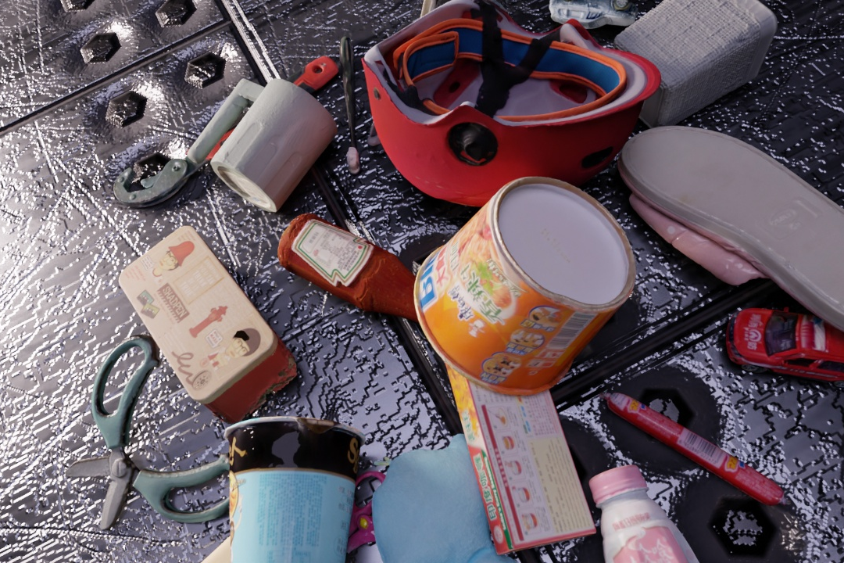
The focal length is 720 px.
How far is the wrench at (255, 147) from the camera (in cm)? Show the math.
Edge pixels: (130, 206), (326, 56)
Physical span parallel to the image plane ≈ 26.4 cm
Span in pixels = √((326 − 130)² + (206 − 56)²) = 247 px
Distance from the camera = focal length × physical span ÷ span in pixels = 720 × 26.4 ÷ 247 = 77.0 cm
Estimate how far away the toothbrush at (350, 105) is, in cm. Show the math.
Edge pixels: (344, 36), (354, 174)
Physical span parallel to the image plane ≈ 14.6 cm
Span in pixels = √((354 − 344)² + (174 − 36)²) = 138 px
Distance from the camera = focal length × physical span ÷ span in pixels = 720 × 14.6 ÷ 138 = 76.2 cm
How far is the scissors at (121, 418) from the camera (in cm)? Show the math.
Edge pixels: (149, 337), (149, 505)
Physical span parallel to the image plane ≈ 14.5 cm
Span in pixels = 505 − 337 = 168 px
Distance from the camera = focal length × physical span ÷ span in pixels = 720 × 14.5 ÷ 168 = 62.1 cm
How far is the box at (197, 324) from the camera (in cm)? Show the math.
Edge pixels: (146, 252), (262, 402)
Physical span parallel to the image plane ≈ 17.1 cm
Span in pixels = √((262 − 146)² + (402 − 252)²) = 190 px
Distance from the camera = focal length × physical span ÷ span in pixels = 720 × 17.1 ÷ 190 = 64.8 cm
